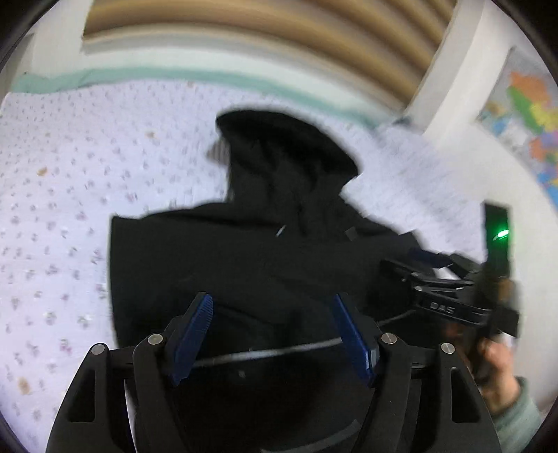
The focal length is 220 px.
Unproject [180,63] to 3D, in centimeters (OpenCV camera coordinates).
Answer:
(-32.4, -59.2, 49.9)

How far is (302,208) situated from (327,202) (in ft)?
0.214

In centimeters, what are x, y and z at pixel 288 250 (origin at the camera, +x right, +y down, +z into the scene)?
(1.3, 1.4, 22.6)

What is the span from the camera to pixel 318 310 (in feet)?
0.620

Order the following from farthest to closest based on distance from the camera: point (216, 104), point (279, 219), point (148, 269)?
point (216, 104), point (279, 219), point (148, 269)

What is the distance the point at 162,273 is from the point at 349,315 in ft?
0.495

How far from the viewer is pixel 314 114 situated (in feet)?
2.110

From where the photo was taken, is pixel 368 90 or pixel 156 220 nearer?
pixel 156 220

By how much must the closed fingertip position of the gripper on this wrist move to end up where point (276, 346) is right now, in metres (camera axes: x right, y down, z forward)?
(0.001, 0.053, 0.028)

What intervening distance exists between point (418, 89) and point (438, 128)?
0.755 ft

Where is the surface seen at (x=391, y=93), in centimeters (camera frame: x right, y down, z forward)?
(54.1, -67.5, 73.3)

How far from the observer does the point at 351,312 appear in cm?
9.0

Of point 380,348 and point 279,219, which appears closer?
point 380,348

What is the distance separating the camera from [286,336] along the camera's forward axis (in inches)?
6.52

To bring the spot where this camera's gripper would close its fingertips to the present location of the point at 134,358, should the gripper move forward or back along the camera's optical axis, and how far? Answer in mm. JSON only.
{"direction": "back", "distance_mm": 76}

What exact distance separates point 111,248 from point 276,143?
0.977ft

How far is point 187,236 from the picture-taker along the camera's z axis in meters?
0.193

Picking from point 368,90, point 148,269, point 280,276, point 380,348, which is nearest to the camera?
point 380,348

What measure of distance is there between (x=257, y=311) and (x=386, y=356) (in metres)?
0.124

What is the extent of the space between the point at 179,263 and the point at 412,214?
0.570m

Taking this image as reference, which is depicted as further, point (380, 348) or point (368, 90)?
point (368, 90)

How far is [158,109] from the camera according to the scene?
0.361 m

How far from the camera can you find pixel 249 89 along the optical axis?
22.94 inches

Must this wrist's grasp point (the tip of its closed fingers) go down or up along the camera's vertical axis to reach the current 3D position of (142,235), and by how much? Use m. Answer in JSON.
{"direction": "up", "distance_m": 0.037}

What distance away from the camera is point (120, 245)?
0.543 ft

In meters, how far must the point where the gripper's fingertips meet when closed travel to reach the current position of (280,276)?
0.071

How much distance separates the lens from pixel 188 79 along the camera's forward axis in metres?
0.491
